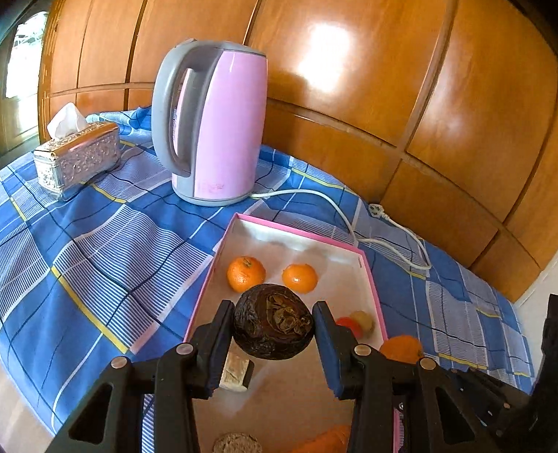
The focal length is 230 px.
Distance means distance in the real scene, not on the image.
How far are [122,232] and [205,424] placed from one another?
24.6cm

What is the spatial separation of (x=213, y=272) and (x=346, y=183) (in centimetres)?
37.9

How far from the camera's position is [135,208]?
28.4 cm

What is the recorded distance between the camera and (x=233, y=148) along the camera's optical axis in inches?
11.70

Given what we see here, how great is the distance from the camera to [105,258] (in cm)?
20.6

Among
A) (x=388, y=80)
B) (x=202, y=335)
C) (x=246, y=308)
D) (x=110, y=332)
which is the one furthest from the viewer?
(x=388, y=80)

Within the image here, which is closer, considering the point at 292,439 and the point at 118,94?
the point at 292,439

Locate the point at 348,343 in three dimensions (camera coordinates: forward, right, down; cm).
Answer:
(7.8, 2.8, 4.6)

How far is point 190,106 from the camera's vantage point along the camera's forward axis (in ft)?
0.793

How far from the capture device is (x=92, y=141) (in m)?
0.279

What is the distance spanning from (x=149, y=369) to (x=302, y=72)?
1.666 ft

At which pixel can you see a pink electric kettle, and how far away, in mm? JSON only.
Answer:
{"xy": [216, 123], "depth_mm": 262}

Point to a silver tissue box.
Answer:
(78, 158)

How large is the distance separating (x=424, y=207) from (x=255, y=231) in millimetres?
415

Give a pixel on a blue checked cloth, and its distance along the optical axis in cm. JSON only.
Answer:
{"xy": [90, 255], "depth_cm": 19.9}

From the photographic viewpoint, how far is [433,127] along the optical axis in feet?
1.190

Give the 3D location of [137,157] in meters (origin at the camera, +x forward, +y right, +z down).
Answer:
(0.404, -0.303, -0.156)

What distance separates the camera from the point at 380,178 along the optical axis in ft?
1.524

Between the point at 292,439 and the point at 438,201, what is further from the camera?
the point at 438,201

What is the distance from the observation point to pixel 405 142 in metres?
0.405
